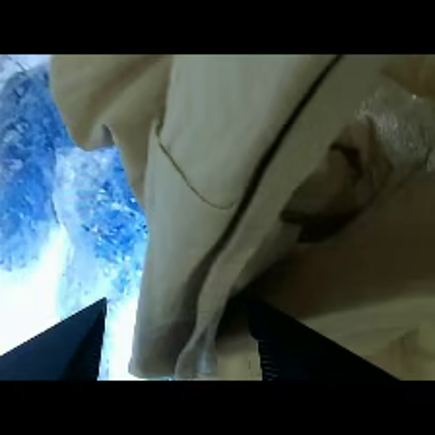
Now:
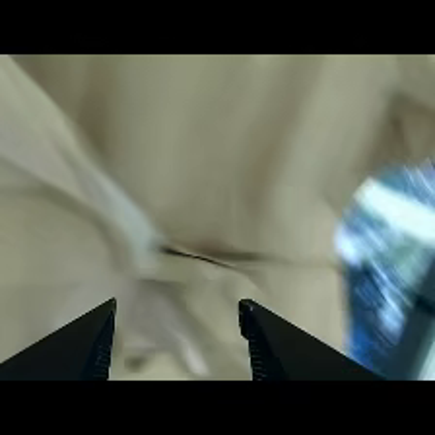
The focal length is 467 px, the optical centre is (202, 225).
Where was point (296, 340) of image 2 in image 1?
on the gripper
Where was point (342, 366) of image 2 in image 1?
on the gripper
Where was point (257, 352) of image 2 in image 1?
on the gripper
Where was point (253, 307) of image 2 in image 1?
on the gripper
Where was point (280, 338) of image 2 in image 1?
on the gripper
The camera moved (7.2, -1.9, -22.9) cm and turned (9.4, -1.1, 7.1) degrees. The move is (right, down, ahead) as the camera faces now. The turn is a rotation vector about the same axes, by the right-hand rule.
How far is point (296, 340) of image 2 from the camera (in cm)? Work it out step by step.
In image 1: it moves with the camera, so can't triangulate
Estimated depth ≈ 12.3 cm
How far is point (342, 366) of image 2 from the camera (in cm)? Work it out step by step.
In image 1: it moves with the camera, so can't triangulate
Estimated depth ≈ 10.8 cm
